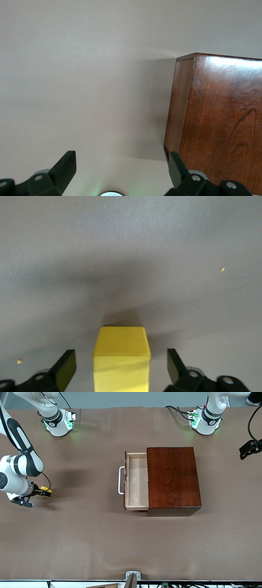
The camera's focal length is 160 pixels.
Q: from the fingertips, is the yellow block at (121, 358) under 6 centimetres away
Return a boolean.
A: True
